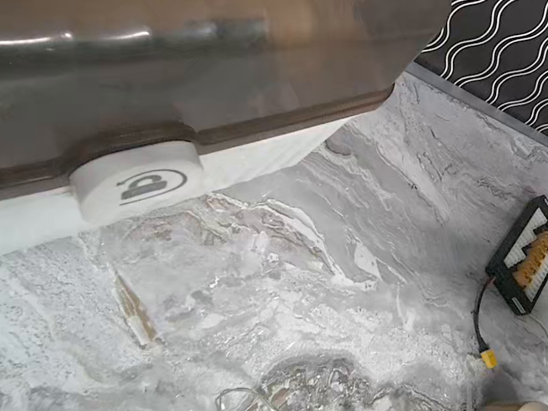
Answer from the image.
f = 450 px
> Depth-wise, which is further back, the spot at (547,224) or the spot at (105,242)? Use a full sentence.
Ranking the spot at (547,224) and the spot at (105,242) by depth, the farther comes out as the spot at (547,224).
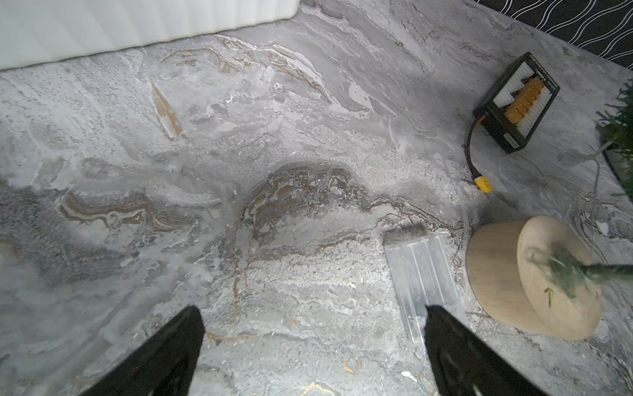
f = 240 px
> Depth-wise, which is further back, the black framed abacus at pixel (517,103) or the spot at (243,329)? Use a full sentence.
Ranking the black framed abacus at pixel (517,103) and the spot at (243,329) by depth, the farther comes out as the black framed abacus at pixel (517,103).
